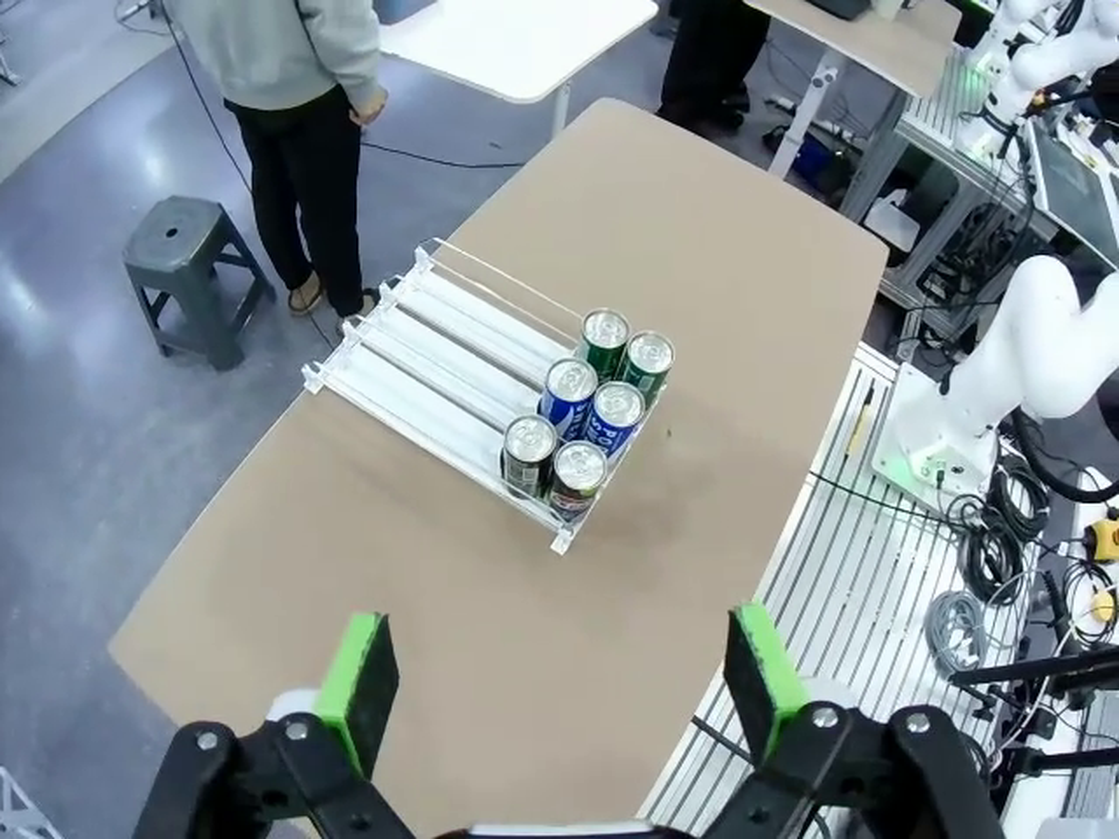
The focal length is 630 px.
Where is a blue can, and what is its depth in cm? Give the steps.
Location: (572, 380)
Edge pixels: (543, 392), (589, 404)
Span in pixels = √((589 − 543)² + (404 − 392)²) = 48 px
Actual span ≈ 4.7 cm
Depth = focal length × actual span / span in pixels = 630 × 4.7 / 48 = 61.7 cm
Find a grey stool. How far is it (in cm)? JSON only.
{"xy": [180, 240], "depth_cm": 138.8}
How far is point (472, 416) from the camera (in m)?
0.749
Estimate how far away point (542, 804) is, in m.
0.575
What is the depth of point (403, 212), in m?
2.066
